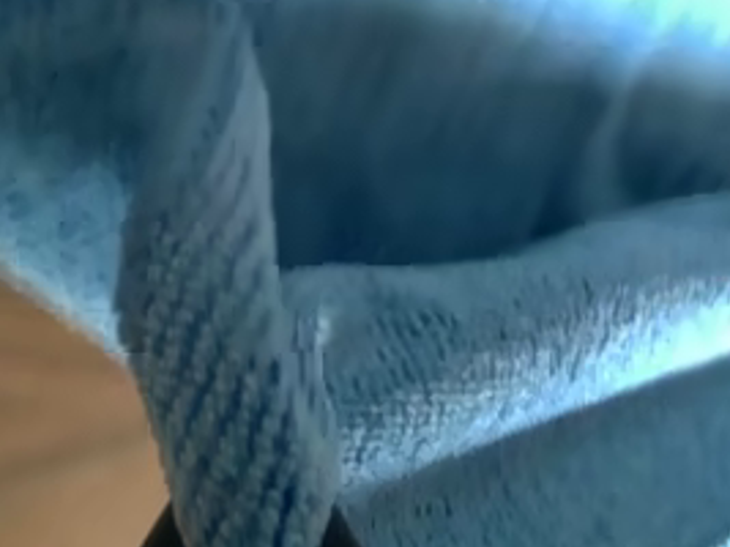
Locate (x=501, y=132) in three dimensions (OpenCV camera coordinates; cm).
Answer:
(2.7, -2.9, 18.3)

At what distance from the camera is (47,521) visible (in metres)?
0.163

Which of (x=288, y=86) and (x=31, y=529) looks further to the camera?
(x=31, y=529)

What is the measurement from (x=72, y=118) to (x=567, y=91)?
0.121m

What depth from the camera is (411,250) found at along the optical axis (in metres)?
0.181

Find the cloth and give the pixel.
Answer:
[222, 378]

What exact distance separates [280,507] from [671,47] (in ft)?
0.569

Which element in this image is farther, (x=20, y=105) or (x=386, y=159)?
(x=386, y=159)

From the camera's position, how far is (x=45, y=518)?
16.2 centimetres

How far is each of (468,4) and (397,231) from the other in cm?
4.5

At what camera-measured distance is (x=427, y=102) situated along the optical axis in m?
0.163

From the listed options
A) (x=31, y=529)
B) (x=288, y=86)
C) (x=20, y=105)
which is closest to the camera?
(x=20, y=105)

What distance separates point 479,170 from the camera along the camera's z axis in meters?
0.184

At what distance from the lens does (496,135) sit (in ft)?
0.597

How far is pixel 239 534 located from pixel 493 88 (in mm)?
120

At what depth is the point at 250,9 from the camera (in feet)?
0.400

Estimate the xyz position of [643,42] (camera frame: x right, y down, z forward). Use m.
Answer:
(0.061, -0.051, 0.202)

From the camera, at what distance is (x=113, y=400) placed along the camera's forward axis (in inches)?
6.14
